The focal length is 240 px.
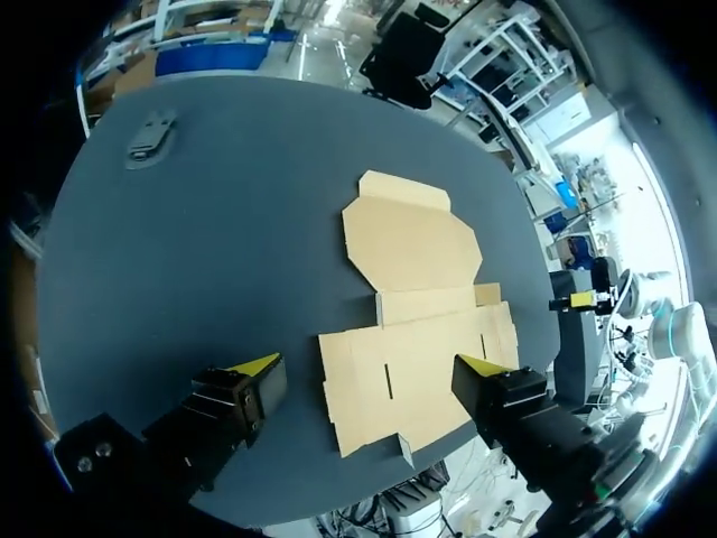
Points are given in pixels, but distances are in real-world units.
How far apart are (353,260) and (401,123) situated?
0.368 m

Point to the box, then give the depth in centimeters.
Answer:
(420, 303), 31.5 centimeters

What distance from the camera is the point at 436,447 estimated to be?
0.264 m

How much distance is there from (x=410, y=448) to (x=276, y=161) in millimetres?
413

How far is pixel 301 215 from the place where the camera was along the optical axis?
0.270 m

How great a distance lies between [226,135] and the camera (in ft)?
0.804

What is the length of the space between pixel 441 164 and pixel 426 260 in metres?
0.260

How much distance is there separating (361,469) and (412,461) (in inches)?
3.03

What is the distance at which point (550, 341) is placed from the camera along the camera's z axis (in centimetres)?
51.6

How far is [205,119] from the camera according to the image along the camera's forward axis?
0.760 ft

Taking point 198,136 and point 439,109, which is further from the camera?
point 439,109

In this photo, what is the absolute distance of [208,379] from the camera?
0.069 m

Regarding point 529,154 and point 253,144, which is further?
point 529,154

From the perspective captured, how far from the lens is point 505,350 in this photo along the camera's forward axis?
374 millimetres

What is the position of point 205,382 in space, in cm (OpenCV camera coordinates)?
(-6.2, 4.0, 6.7)

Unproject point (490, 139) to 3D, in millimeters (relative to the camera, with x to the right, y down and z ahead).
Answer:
(1697, -1935, 2583)

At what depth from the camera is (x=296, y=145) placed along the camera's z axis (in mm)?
295

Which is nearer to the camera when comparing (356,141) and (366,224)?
(366,224)
